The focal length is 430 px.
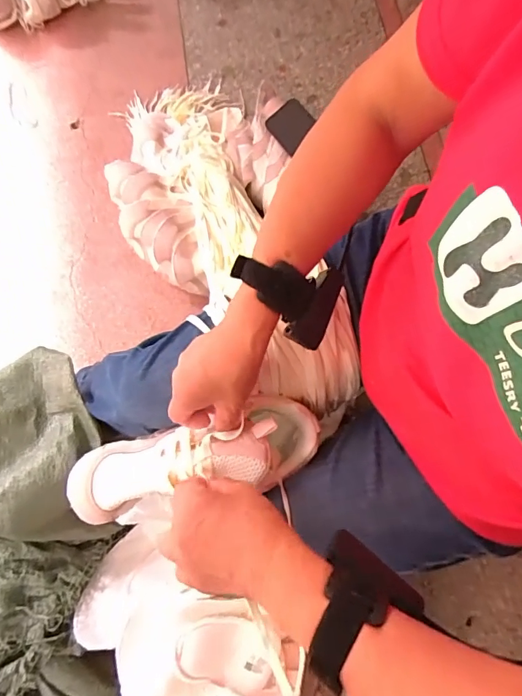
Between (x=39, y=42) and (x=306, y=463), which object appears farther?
(x=39, y=42)

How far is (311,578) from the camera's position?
285 millimetres

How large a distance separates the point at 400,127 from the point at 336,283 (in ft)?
0.431

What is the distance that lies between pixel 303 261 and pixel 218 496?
0.617ft

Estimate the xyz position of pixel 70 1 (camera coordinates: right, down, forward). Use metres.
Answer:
(-0.493, -0.895, 1.021)

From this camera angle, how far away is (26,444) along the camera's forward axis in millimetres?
573

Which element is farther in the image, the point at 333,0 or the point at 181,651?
the point at 333,0

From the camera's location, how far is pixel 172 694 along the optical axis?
19.47 inches

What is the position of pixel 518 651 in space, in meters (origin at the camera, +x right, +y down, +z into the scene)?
(0.423, 0.493, 0.782)

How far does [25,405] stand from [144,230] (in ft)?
1.182

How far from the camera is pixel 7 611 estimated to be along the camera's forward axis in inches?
23.68

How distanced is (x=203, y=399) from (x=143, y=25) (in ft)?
3.942

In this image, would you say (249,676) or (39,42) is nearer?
(249,676)

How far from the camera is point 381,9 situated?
1.103 m

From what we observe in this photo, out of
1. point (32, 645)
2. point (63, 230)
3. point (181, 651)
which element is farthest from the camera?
point (63, 230)

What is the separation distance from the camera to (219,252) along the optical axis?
2.508 feet

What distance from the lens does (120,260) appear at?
3.059 ft

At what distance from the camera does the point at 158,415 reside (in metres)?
0.462

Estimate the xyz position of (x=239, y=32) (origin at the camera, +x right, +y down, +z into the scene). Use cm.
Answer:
(-5.8, -84.3, 107.6)

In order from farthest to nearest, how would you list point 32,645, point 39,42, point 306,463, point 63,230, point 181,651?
point 39,42 > point 63,230 > point 32,645 > point 181,651 > point 306,463

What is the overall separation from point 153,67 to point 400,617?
125.7 cm

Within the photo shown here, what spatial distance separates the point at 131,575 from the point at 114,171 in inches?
27.74

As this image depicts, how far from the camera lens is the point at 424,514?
0.415m
